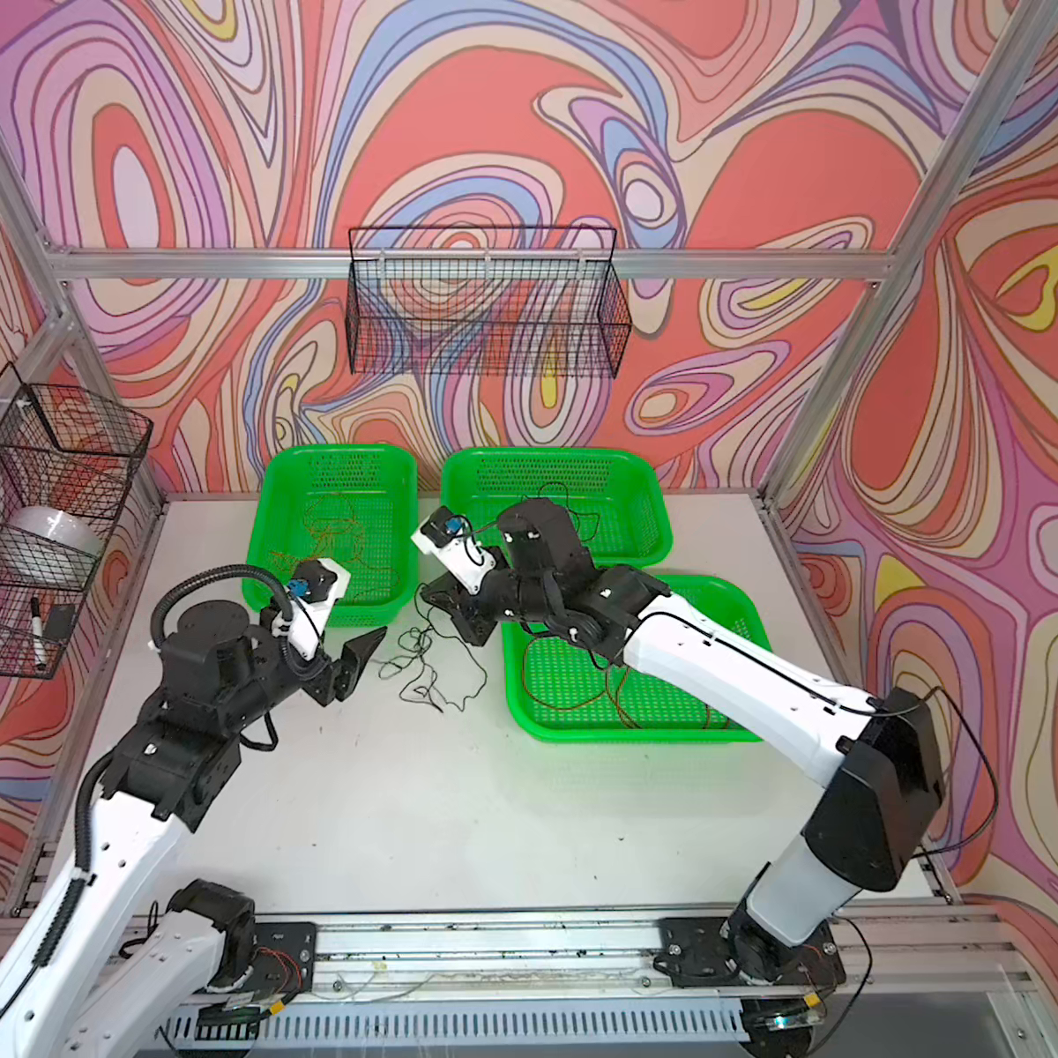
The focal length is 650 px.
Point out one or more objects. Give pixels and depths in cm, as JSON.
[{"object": "white tape roll", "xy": [41, 539], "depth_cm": 70.7}, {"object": "aluminium base rail", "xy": [546, 979], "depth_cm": 73.5}]
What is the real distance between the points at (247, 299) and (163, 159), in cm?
20.4
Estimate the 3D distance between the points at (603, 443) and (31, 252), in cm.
95.1
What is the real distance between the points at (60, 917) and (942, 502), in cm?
106.5
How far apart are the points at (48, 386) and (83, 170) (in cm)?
28.9
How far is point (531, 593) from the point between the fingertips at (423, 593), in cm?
17.3
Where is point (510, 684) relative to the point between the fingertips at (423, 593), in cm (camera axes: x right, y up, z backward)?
11.5, -12.9, -9.7
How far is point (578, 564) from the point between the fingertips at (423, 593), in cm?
22.5
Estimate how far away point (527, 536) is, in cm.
60.4
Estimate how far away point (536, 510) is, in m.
0.61
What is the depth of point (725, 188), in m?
0.88
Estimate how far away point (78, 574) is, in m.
0.75
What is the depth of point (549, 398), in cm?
114.0
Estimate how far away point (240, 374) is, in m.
1.08
